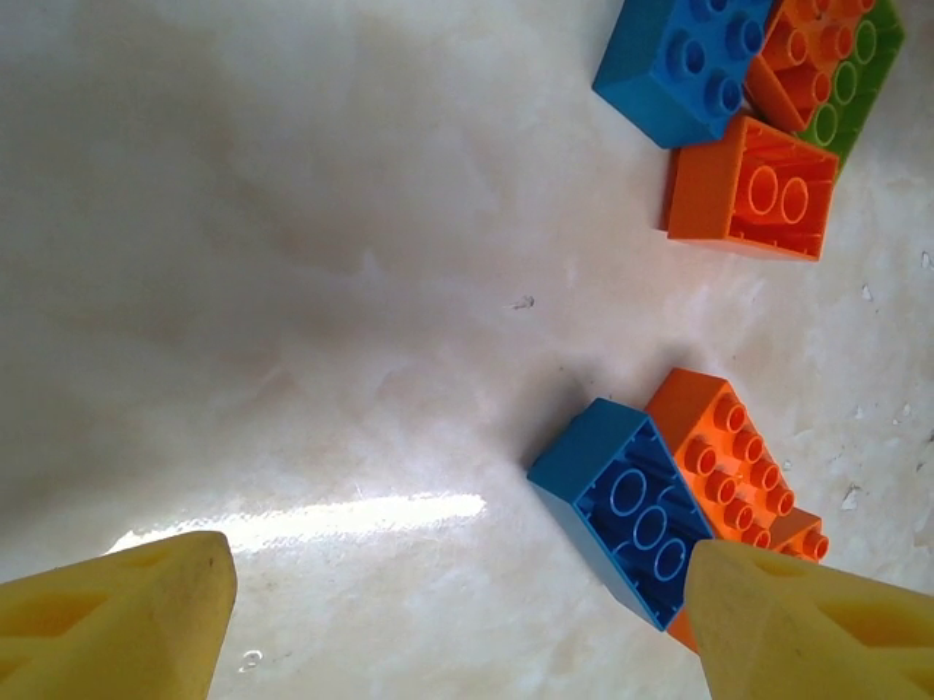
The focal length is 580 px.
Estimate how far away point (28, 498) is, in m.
0.101
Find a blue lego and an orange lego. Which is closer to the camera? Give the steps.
Blue lego: pixel (679, 54), depth ≈ 13.1 cm
Orange lego: pixel (753, 190), depth ≈ 16.0 cm
Depths: 13.1 < 16.0
Answer: blue lego
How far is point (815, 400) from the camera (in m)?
0.232
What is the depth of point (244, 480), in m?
0.120
